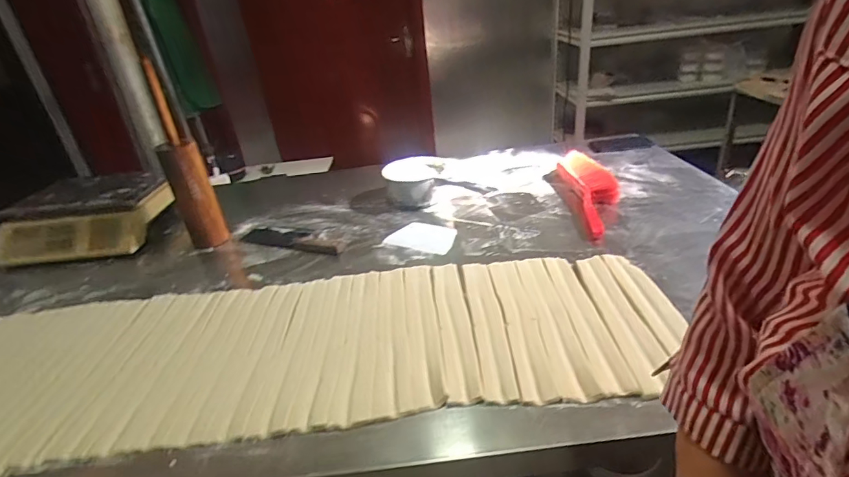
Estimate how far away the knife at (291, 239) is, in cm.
99.3
